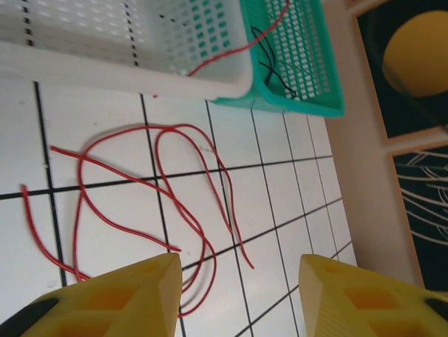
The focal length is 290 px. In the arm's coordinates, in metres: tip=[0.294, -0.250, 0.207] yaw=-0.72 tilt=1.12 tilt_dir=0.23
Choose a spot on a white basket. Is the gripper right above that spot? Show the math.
White basket: at (127, 36)
Where the gripper would land: (33, 268)
Gap right in the picture: about 0.036 m
Gap up in the picture: about 0.235 m
Picture right, in the arm's axes = (cos(yaw), sin(yaw)) = (cos(-0.72), sin(-0.72)) = (0.752, -0.659)
Picture up, in the arm's axes = (-sin(yaw), cos(yaw)) = (0.659, 0.752)
Move = gap right * picture right + gap up * picture up = 0.036 * (0.752, -0.659) + 0.235 * (0.659, 0.752) = (0.182, 0.153) m
Target = tip + move = (0.294, -0.250) + (0.182, 0.153) = (0.476, -0.097) m
Distance to move = sqrt(0.182^2 + 0.153^2) = 0.238 m
Lined up (within 0.02 m)? 0.238 >= 0.02, so no
